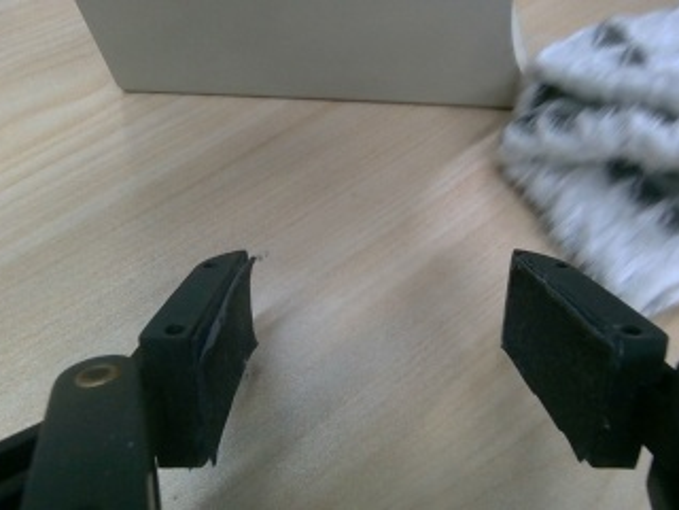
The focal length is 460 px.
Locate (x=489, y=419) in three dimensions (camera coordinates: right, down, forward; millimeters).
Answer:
(37, 40, 113)

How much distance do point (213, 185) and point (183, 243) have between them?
0.066 ft

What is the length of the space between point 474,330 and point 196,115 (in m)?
0.107

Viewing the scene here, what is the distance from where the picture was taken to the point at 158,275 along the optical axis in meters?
0.123

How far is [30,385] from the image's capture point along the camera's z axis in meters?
0.109

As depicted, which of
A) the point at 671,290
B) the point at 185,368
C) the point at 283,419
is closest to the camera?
the point at 185,368

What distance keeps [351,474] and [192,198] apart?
86 mm

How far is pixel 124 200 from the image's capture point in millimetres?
132

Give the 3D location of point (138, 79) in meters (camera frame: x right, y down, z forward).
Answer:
(-0.063, -0.055, 0.143)

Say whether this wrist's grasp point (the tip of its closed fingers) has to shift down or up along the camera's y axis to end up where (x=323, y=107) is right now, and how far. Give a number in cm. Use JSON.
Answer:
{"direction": "up", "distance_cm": 5.6}

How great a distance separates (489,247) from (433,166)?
0.102 ft

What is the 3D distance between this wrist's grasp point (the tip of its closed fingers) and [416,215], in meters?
0.034

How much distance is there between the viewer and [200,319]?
0.236ft

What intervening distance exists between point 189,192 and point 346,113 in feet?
0.186

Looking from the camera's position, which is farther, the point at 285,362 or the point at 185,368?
the point at 285,362

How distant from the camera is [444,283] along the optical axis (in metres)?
0.128

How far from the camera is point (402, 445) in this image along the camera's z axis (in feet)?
0.358

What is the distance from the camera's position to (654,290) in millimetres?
130

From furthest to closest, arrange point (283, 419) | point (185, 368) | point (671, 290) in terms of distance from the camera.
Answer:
1. point (671, 290)
2. point (283, 419)
3. point (185, 368)

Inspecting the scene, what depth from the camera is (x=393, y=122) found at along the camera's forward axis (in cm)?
15.2

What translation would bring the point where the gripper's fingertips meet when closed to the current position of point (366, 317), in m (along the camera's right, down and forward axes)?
(-0.001, 0.009, 0.009)

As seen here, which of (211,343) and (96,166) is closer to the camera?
(211,343)

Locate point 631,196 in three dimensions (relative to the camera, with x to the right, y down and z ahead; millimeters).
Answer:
(89, -18, 141)

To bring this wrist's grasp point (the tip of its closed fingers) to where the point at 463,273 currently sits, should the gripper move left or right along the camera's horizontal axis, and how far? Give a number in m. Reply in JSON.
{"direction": "right", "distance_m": 0.027}

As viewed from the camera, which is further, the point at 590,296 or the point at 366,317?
the point at 366,317

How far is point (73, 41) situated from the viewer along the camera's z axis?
157 mm
